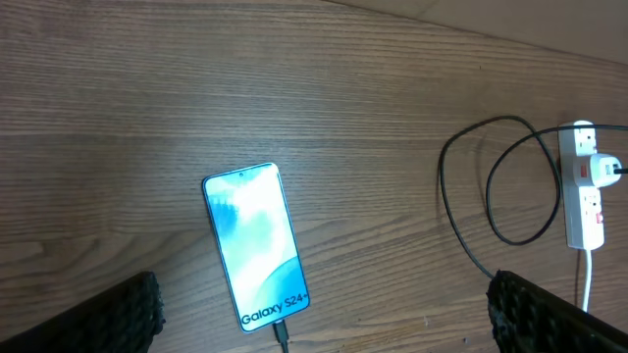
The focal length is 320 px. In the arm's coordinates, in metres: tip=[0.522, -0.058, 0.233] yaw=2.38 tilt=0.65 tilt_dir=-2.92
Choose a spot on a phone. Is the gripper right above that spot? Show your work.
Phone: at (245, 197)
Spot straight below the gripper: (219, 227)
Error right in the picture ≈ 0.024 m
Error up in the picture ≈ 0.028 m
Picture right, in the arm's axes = (cos(yaw), sin(yaw)) = (cos(2.38), sin(2.38)) = (-0.724, 0.690)
Picture up, in the arm's axes = (-sin(yaw), cos(yaw)) = (-0.690, -0.724)
Move = error right × picture right + error up × picture up = 0.024 × (-0.724, 0.690) + 0.028 × (-0.690, -0.724) = (-0.037, -0.004) m
New position = tip + move = (0.522, -0.058) + (-0.037, -0.004) = (0.485, -0.062) m
Distance to move = √((-0.037)² + (-0.004)²) = 0.037 m
Lined up (within 0.02 m)? 0.037 ≥ 0.02, so no
